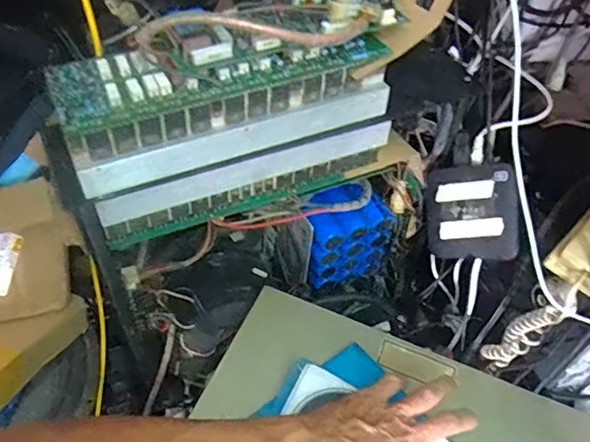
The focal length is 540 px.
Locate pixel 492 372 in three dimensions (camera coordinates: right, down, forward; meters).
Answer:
(0.231, 0.178, 0.634)

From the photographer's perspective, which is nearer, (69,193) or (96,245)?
(69,193)

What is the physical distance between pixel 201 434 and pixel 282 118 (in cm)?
29.5

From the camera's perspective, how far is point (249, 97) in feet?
1.628

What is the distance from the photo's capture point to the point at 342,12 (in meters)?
0.491

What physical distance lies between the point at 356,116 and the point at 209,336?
0.351 metres

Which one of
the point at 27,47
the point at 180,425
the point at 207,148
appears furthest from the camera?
the point at 27,47

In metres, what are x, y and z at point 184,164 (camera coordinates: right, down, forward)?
(-0.105, -0.054, 0.506)

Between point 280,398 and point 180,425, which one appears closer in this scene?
point 180,425

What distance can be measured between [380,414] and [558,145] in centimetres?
37.7

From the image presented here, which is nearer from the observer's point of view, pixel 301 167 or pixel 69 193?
pixel 69 193

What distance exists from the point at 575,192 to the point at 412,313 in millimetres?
388

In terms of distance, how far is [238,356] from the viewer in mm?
601

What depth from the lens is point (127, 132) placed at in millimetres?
466

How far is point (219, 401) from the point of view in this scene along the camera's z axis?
0.561 metres

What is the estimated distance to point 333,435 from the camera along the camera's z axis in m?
0.429

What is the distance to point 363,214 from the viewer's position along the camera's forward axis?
671 mm

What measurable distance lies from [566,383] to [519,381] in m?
0.056

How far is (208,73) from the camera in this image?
476mm

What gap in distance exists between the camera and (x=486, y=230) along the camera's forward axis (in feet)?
1.982

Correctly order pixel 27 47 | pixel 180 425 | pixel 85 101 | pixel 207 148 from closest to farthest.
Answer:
pixel 180 425, pixel 85 101, pixel 207 148, pixel 27 47

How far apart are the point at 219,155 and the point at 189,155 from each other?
1.17 inches

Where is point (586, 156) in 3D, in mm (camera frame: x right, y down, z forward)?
(307, -68, 578)
